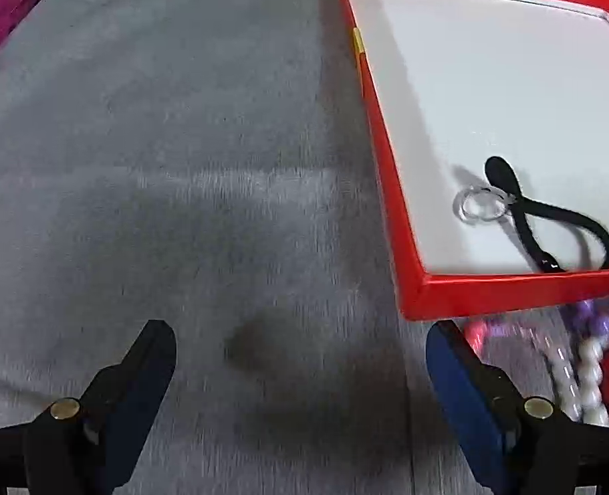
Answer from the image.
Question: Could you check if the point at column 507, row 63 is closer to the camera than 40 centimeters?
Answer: yep

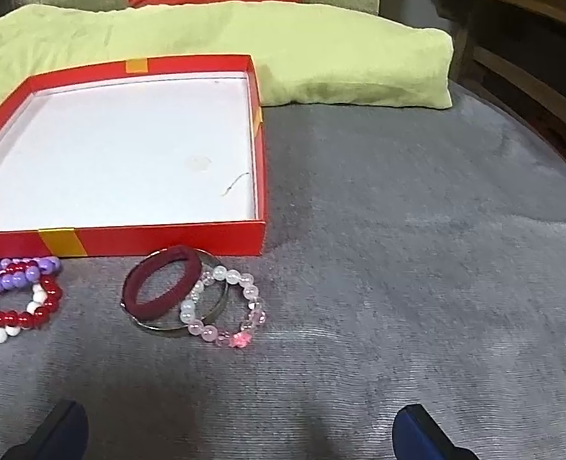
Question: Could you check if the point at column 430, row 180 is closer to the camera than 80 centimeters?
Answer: yep

